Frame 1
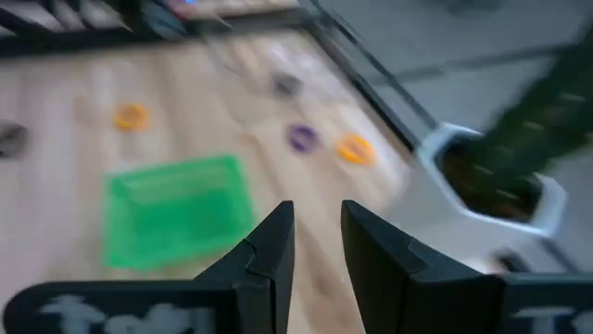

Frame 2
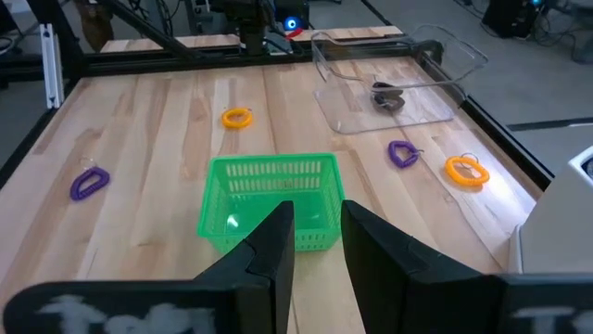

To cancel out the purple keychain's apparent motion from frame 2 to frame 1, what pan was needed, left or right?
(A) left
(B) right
(A) left
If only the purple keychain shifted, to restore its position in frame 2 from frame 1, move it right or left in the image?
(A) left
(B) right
(B) right
